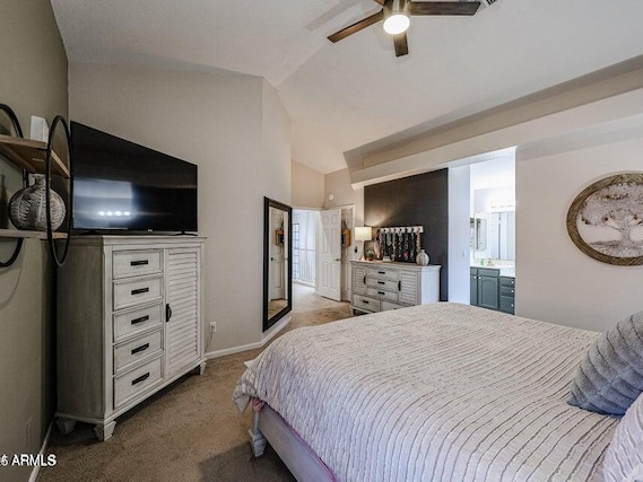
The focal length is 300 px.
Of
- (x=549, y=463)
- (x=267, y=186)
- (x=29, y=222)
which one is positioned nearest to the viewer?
(x=549, y=463)

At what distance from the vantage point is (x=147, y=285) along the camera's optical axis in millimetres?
2397

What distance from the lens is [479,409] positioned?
101cm

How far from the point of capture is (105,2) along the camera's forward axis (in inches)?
94.7

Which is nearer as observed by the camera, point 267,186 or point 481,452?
point 481,452

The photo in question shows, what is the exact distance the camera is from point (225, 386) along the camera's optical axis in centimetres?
275

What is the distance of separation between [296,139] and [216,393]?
4328 millimetres

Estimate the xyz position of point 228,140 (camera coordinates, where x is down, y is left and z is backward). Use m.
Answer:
(-1.16, 1.06, -3.57)

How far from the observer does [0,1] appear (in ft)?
4.67

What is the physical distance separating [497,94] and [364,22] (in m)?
1.81

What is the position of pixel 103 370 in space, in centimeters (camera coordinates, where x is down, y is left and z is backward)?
(85, 142, -207)

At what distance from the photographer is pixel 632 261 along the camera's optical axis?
2.59 m

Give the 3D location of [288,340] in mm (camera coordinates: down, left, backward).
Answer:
(564, 181, -1735)

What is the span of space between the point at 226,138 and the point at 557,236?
12.4ft

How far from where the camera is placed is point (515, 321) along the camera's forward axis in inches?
83.5

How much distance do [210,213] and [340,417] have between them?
9.18 ft

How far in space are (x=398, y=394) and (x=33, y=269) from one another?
2.12 m

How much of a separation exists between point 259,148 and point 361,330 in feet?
8.85

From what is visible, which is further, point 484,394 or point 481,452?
point 484,394

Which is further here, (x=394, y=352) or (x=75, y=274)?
(x=75, y=274)

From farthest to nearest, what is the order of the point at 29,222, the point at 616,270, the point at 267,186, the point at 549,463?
the point at 267,186 → the point at 616,270 → the point at 29,222 → the point at 549,463

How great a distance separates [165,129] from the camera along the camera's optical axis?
10.7 feet

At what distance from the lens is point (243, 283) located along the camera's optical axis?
3.66m
